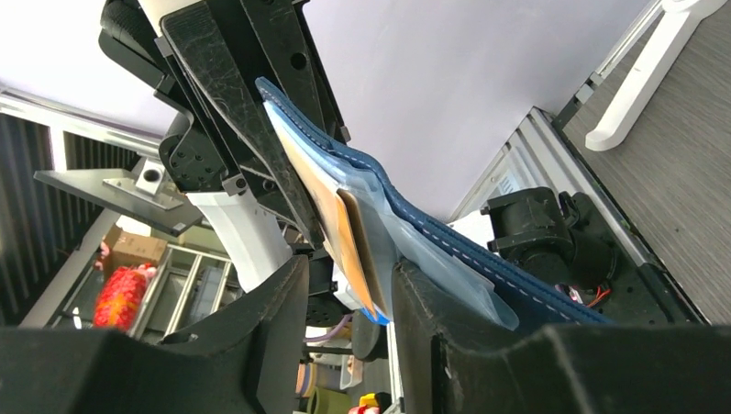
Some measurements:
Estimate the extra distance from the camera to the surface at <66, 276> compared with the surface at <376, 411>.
61 inches

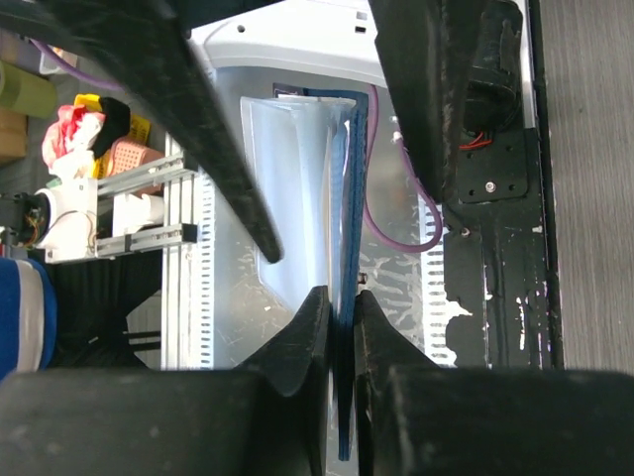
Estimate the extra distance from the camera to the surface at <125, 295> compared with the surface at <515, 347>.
26 inches

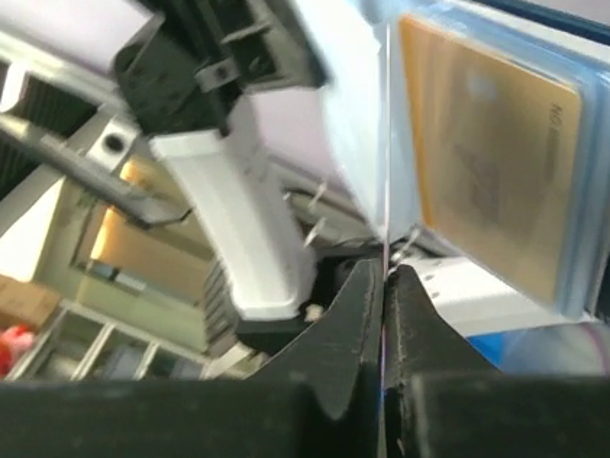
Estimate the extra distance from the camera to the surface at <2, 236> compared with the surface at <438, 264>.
152 inches

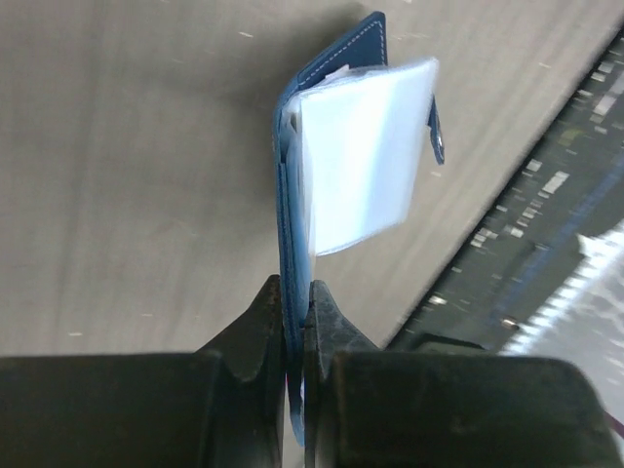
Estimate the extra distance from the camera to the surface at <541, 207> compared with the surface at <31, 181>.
3 inches

